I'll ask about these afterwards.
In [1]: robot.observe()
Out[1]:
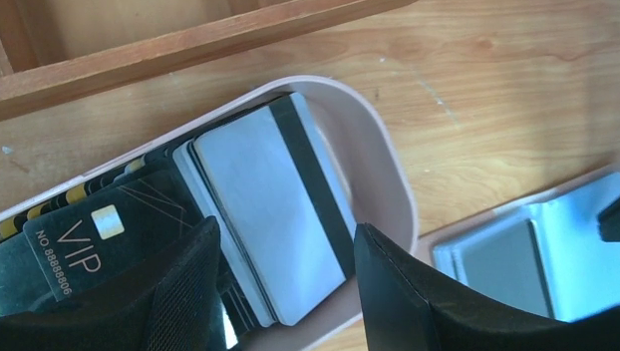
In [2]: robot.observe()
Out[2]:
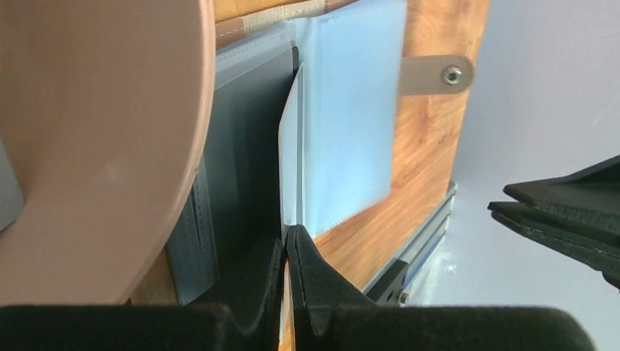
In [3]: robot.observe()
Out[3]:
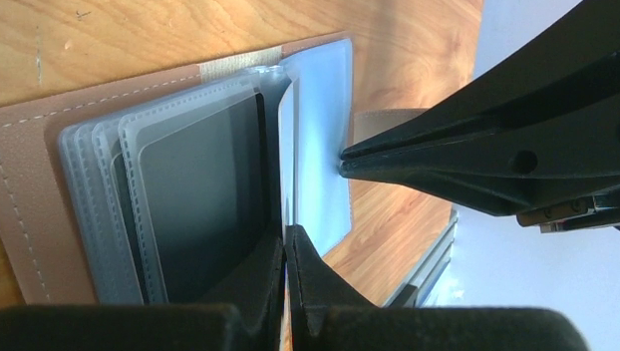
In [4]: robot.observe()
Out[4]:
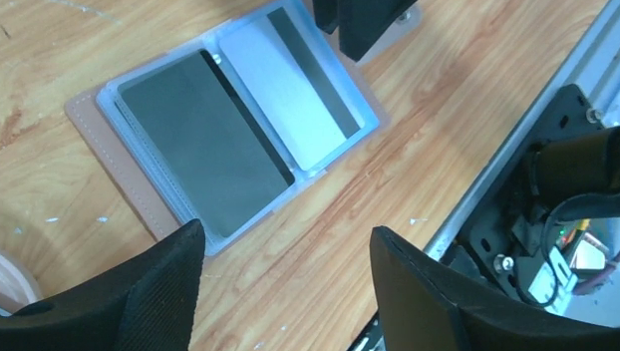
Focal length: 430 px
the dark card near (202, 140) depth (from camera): 21.4 centimeters.
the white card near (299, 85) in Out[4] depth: 24.9 centimeters.
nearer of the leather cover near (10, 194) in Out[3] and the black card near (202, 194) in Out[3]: The leather cover.
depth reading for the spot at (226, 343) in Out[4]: 22.0 centimeters.
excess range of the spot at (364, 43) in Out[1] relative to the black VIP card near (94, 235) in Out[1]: 6.3 centimeters.
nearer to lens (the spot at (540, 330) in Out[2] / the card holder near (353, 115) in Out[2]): The spot at (540, 330) in Out[2].
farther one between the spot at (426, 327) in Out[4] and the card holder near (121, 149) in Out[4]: The card holder near (121, 149) in Out[4].
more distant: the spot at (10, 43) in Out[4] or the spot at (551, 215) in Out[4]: The spot at (551, 215) in Out[4].
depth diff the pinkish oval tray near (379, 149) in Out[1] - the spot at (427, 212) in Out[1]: -5.3 centimeters.
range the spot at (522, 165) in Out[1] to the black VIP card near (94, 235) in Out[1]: 22.7 centimeters.
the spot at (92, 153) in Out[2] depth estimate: 7.4 centimeters.
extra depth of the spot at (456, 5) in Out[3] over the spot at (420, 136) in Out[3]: 19.2 centimeters.
